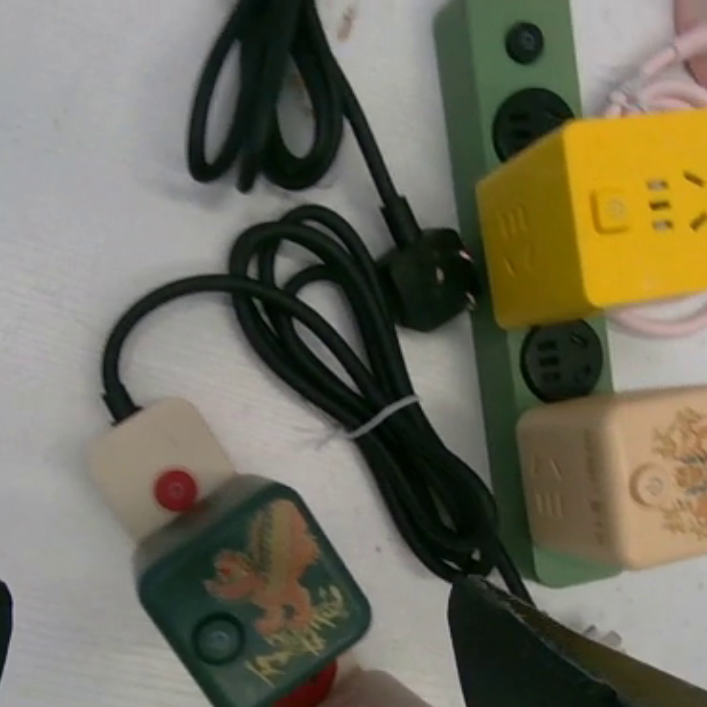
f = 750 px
[request] Is it a move to the right to line the TCP up with the green power strip at column 497, row 73?
[reply] Yes.
[request] From the wrist camera view, how far is the dark green cube at column 246, row 589 from the fingertips? Use centimetres.
[reply] 7.0 cm.
[request] Would the green power strip at column 497, row 73 remain out ahead of the end effector after it moves 10 cm forward?
[reply] Yes.
